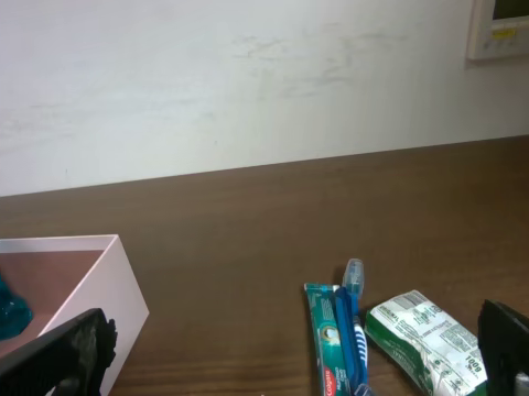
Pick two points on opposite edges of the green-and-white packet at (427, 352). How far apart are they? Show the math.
Physical size ~ 5.1 cm
Edges: (408, 372), (457, 323)
Apparent size = sqrt((457 - 408)**2 + (372 - 323)**2) = 69 px
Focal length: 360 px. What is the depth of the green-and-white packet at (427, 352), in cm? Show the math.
Distance from the camera = focal length * physical size / apparent size = 360 * 5.1 / 69 = 26.6 cm
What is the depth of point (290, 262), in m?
0.389
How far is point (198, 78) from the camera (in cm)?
55.4
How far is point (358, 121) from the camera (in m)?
0.601
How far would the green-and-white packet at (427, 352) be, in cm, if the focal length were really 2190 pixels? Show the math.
Distance from the camera = focal length * physical size / apparent size = 2190 * 5.1 / 69 = 161.9 cm
